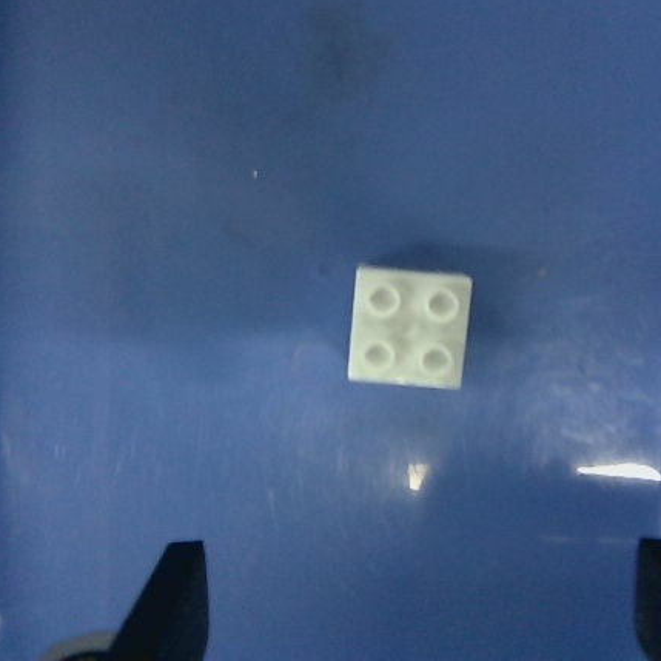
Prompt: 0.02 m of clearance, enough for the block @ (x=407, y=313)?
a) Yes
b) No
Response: b)

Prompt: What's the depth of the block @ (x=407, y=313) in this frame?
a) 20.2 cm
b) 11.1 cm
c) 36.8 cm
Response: a)

